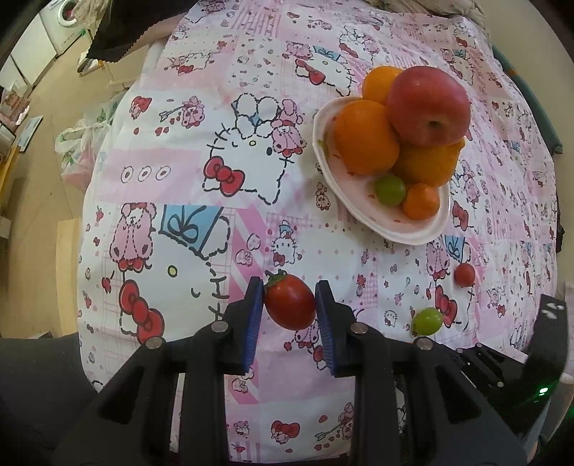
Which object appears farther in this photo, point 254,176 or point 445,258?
point 445,258

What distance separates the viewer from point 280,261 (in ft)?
0.609

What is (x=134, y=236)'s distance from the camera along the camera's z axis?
15.3 centimetres

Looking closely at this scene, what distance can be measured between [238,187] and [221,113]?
9.4cm

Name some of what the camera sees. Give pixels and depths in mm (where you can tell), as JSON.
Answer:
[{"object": "pink cartoon-cat cloth", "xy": [222, 151], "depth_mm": 198}, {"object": "red apple", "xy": [428, 106], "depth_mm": 124}, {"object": "green grape", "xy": [390, 189], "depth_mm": 213}, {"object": "small mandarin", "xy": [420, 201], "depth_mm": 201}, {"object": "red cherry tomato", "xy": [290, 302], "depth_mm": 114}, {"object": "pink plate", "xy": [380, 218]}]

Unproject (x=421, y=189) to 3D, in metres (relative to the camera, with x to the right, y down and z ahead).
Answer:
(0.141, -0.042, 0.201)

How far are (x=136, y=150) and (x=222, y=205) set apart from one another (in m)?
0.119

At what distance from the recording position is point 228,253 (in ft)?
0.567

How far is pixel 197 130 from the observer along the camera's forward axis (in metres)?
0.196

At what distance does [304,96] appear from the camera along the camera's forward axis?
0.240 metres

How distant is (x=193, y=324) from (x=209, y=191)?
0.113m

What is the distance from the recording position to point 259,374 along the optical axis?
154mm

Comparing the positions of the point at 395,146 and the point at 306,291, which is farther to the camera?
the point at 395,146

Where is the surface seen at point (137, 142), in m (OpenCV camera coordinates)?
(-0.159, -0.092, 0.180)

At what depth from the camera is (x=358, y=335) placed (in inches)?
2.91

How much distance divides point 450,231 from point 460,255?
3.9cm

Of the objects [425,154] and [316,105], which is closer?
[425,154]

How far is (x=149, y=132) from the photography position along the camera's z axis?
0.603ft
